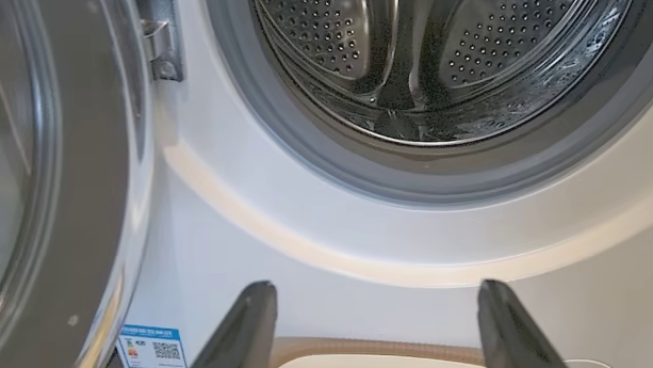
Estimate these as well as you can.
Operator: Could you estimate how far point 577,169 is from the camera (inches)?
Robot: about 15.6 inches
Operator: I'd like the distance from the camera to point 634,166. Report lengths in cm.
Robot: about 38.5 centimetres
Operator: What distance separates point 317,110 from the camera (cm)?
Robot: about 41.8 centimetres
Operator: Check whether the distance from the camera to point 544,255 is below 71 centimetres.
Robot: yes
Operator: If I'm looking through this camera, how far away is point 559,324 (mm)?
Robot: about 468 millimetres
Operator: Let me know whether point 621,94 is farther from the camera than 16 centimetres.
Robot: yes
